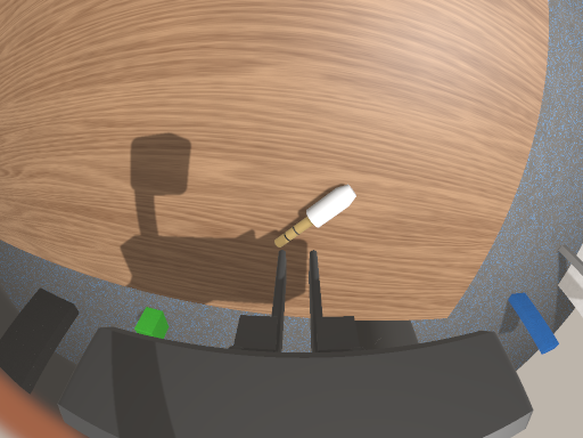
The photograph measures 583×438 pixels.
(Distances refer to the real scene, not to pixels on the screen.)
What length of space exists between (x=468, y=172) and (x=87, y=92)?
270 millimetres

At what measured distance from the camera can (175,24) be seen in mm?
100

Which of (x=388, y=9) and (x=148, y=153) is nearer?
(x=388, y=9)

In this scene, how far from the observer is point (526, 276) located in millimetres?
1328

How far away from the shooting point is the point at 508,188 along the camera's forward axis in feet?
0.459

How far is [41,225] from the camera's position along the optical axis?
175 millimetres

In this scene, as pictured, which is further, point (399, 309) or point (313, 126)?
point (399, 309)

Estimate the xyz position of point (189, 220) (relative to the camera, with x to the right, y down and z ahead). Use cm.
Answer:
(-7.1, 0.1, 16.3)

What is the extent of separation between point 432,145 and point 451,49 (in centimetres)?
6.3

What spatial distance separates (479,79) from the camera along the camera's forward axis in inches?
4.17

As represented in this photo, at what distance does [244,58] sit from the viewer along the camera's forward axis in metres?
0.113

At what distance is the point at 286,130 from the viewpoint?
13.2cm

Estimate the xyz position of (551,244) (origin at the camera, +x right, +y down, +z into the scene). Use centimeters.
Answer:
(204.4, 20.1, 117.3)

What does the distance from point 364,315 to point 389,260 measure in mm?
65

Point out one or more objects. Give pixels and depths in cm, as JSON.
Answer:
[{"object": "plug", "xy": [320, 212], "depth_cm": 14.3}]

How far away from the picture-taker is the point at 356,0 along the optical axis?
93 mm

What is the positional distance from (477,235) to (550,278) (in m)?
2.622

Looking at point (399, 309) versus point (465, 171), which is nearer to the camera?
point (465, 171)
